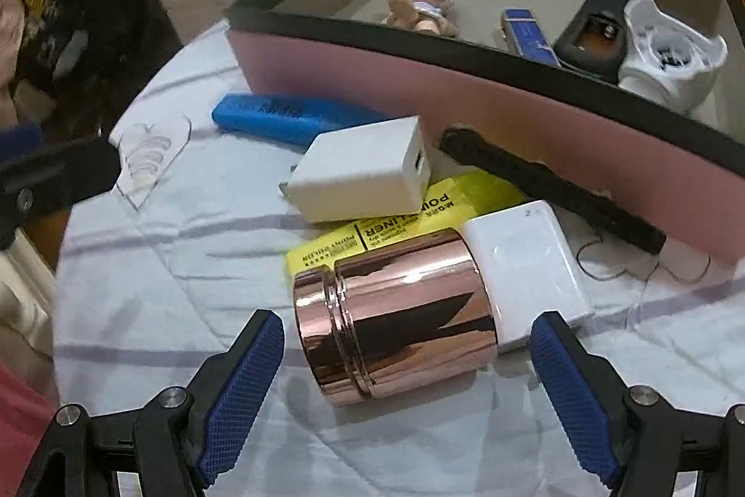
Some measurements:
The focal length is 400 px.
- How far does the pink box at <542, 108> sit from the white block at <532, 263>?
- 55 mm.
- How far does the white charger at <361, 169> sit from the rose-gold jar at <397, 298>?
- 54 mm.
- How far does the blue pack at <529, 33> sit from the black strip at <548, 192>?
- 108 mm.
- How far does the camera sit from the white block at <532, 263>?
- 129 mm.
- When you look at this photo, can you tell me which of the two, the rose-gold jar at <397, 298> or the white charger at <361, 169>, is positioned farther away from the camera that took it?
- The white charger.
- Which of the pink box at <542, 108> and the blue pack at <529, 33> is the camera farther from?
- The blue pack.
